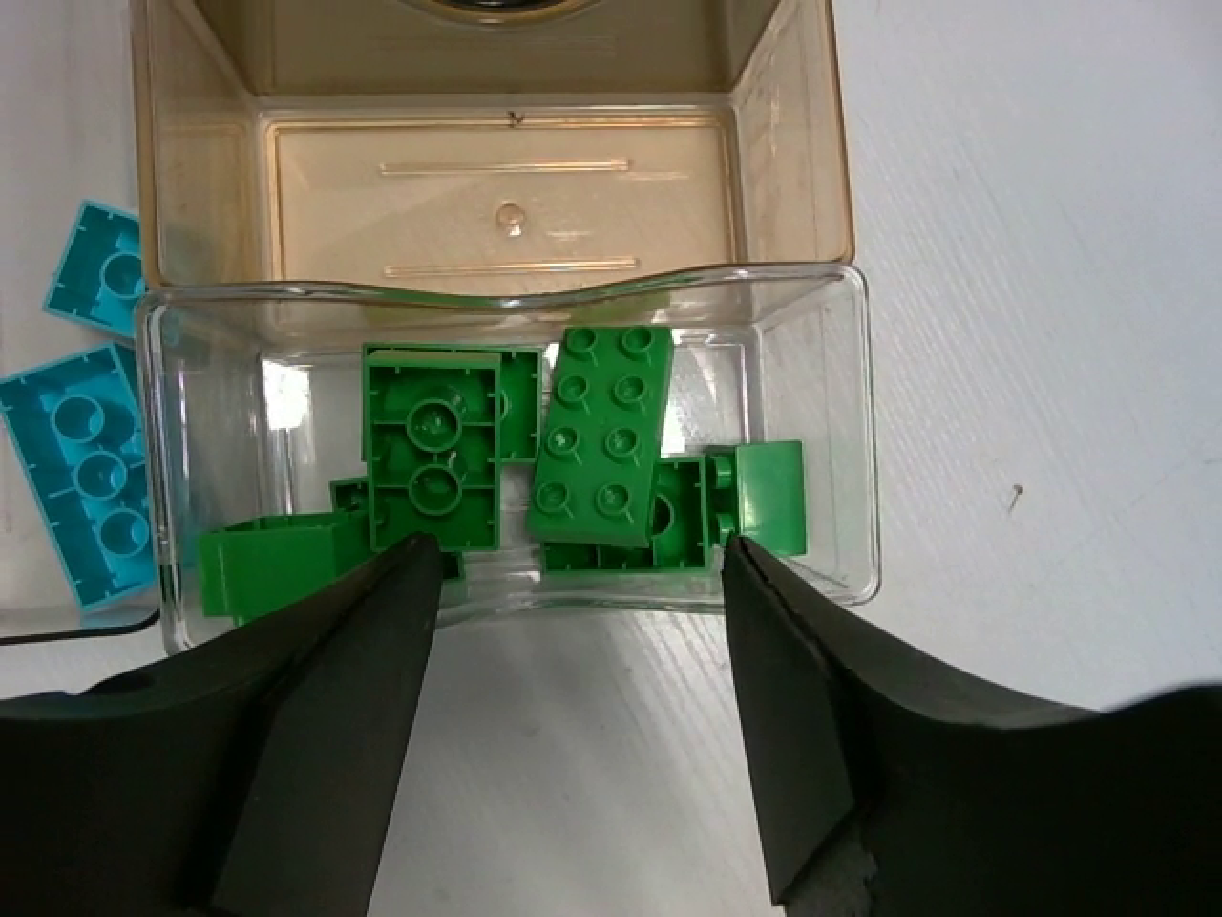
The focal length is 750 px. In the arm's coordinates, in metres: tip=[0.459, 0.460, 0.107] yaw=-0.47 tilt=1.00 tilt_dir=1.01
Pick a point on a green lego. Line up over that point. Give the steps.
Green lego: pixel (600, 449)
Where the gripper would land: (559, 551)
Offset right in the picture ≈ 0.009 m
Offset up in the picture ≈ 0.027 m
Picture right, in the arm's axes = (cos(yaw), sin(yaw)) = (cos(-0.47), sin(-0.47)) = (0.892, -0.453)
Picture up, in the arm's axes = (-sin(yaw), cos(yaw)) = (0.453, 0.892)
Move = offset right × picture right + offset up × picture up = 0.009 × (0.892, -0.453) + 0.027 × (0.453, 0.892) = (0.020, 0.020) m
Goal = tip + move = (0.459, 0.460) + (0.020, 0.020) = (0.479, 0.480) m
Length of the move = √(0.020² + 0.020²) = 0.028 m
Already lined up (within 0.02 m)? 0.028 ≥ 0.02, so no
